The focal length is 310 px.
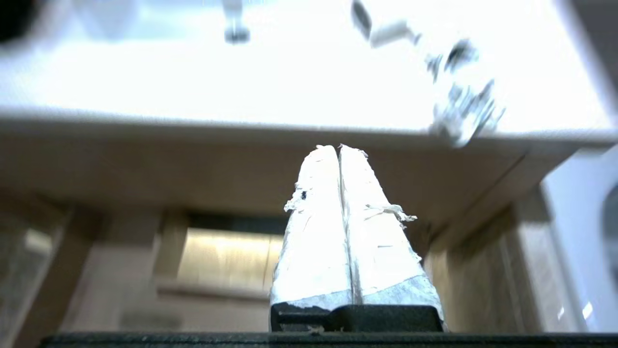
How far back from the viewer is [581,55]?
1.312ft

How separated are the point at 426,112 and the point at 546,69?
0.178m

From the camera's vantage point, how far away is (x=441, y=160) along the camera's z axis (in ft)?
1.463

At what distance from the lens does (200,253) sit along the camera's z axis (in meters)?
0.906

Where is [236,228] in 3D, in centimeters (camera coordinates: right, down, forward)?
(-22.3, 16.5, 94.3)

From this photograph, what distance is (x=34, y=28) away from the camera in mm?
471

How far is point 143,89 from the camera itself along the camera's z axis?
0.407 meters

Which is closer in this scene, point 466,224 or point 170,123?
point 170,123

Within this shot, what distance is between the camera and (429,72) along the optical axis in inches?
15.56

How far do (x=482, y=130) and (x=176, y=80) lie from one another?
39.0cm

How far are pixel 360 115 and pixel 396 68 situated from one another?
0.303 feet

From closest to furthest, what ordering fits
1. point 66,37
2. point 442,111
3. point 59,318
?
point 442,111
point 66,37
point 59,318

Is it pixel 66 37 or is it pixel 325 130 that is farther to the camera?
pixel 66 37

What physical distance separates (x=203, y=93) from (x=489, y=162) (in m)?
0.410

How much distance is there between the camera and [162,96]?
1.311ft

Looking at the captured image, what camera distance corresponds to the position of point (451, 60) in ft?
1.205

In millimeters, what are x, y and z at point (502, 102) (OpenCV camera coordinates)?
(225, -83, 359)

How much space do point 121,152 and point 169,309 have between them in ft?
1.602

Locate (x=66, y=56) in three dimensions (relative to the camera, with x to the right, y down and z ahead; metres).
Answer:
(-0.352, -0.170, 0.446)

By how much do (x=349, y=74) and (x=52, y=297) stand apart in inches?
35.30

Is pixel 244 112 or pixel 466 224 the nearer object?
pixel 244 112

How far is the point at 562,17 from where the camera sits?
0.436m

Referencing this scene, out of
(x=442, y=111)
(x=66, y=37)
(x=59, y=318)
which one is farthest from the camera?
(x=59, y=318)
